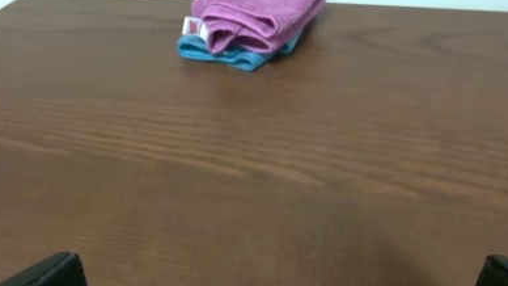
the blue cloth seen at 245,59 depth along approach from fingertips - 375 millimeters
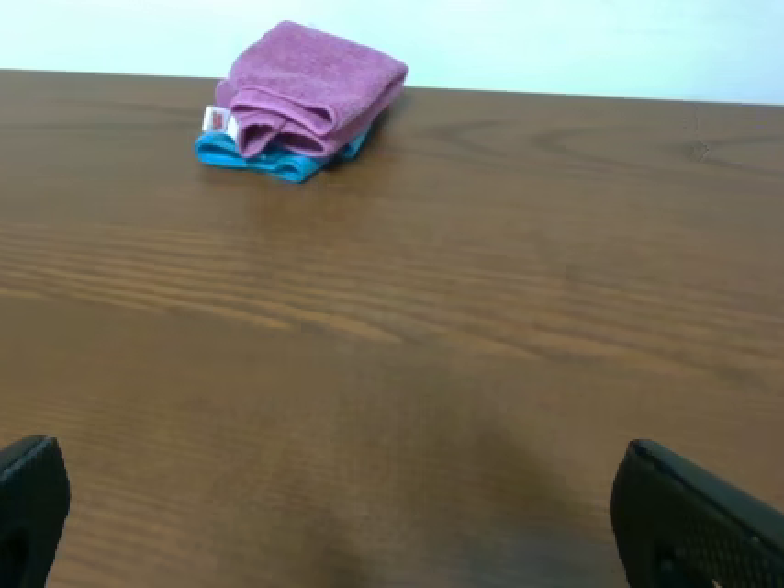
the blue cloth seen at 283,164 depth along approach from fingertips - 377 millimeters
